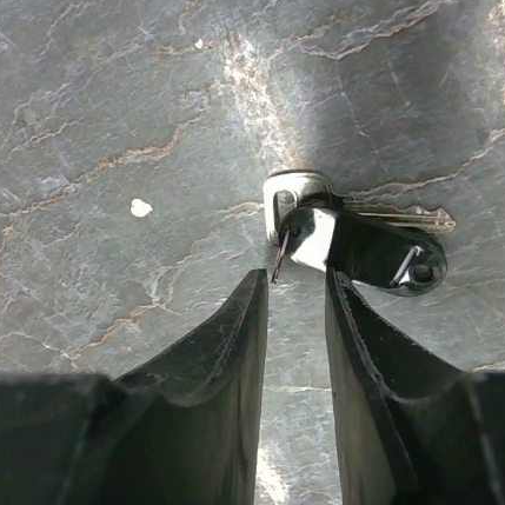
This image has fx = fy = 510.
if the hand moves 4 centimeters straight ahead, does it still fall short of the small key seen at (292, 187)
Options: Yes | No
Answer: No
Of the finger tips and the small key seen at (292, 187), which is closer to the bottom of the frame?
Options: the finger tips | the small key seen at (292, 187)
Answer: the finger tips
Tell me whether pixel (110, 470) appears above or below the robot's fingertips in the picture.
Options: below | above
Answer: below
